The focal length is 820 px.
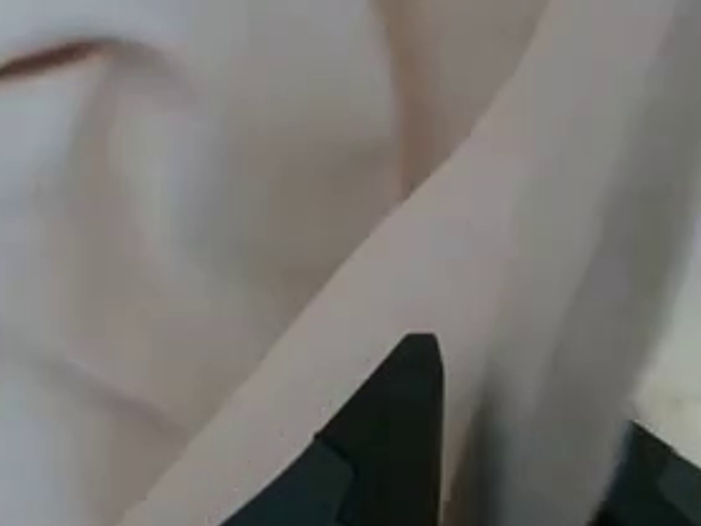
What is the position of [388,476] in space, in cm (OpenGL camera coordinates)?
(0.3, -1.8, -6.9)

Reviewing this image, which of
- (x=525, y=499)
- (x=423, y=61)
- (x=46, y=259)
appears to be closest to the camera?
(x=525, y=499)

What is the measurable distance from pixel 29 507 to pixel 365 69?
12.4cm

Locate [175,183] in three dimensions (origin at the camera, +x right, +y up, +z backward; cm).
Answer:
(-3.9, 1.8, -18.7)

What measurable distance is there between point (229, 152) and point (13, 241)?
0.050 meters

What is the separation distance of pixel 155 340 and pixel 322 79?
0.241ft

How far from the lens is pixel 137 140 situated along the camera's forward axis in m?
0.186

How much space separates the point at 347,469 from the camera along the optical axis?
70 millimetres

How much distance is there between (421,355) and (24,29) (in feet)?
0.442

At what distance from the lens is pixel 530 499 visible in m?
0.084

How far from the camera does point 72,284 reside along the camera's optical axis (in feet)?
0.575

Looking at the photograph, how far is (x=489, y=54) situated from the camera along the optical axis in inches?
8.58

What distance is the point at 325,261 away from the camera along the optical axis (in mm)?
196

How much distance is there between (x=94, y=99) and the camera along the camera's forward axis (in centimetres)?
18.5

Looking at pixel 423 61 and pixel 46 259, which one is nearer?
pixel 46 259

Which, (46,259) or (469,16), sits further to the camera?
(469,16)

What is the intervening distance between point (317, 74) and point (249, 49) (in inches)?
0.68

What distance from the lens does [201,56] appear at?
7.58 inches

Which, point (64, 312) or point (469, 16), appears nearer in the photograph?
point (64, 312)

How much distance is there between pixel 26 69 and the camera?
0.187 metres

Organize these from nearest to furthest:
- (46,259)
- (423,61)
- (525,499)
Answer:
1. (525,499)
2. (46,259)
3. (423,61)

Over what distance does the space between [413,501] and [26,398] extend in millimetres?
131

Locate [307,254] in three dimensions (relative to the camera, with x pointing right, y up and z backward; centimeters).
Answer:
(-1.0, 0.2, -19.5)
